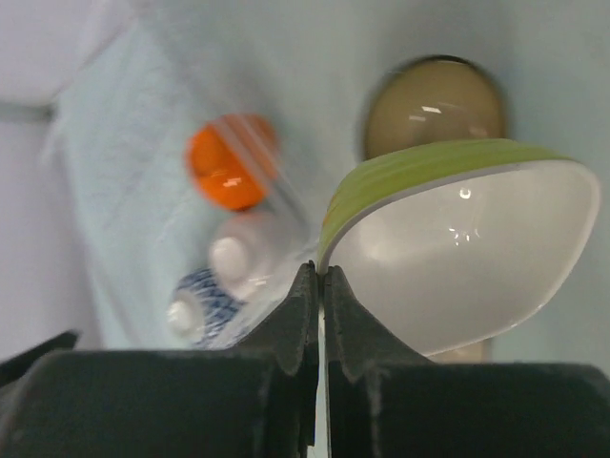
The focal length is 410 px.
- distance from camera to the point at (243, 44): 519 millimeters.
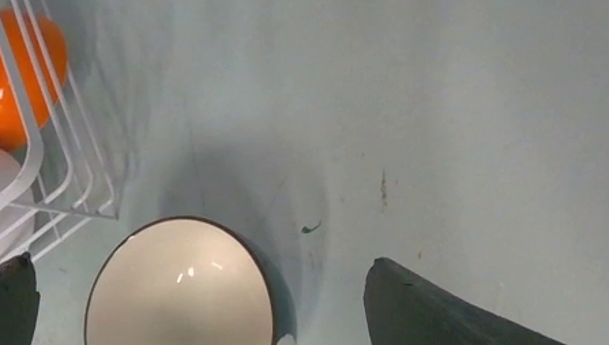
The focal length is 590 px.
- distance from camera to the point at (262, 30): 399 millimeters.
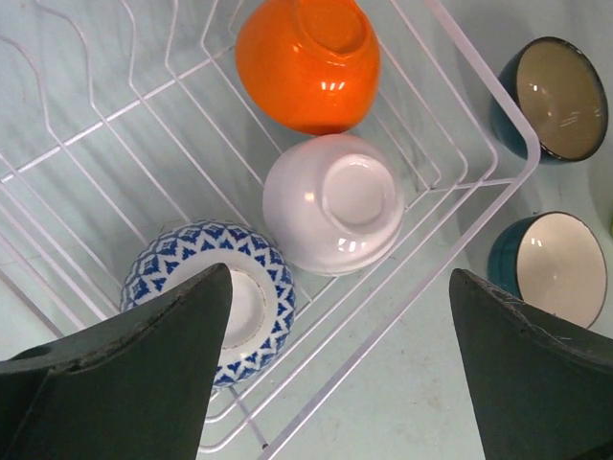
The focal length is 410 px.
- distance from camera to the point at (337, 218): 276 millimeters.
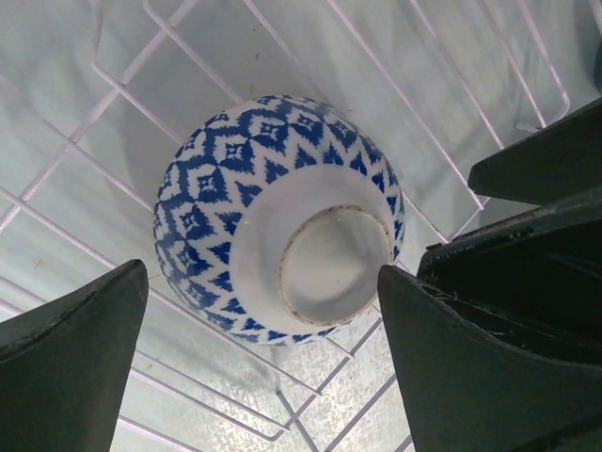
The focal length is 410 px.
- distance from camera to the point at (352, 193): 145 millimeters.
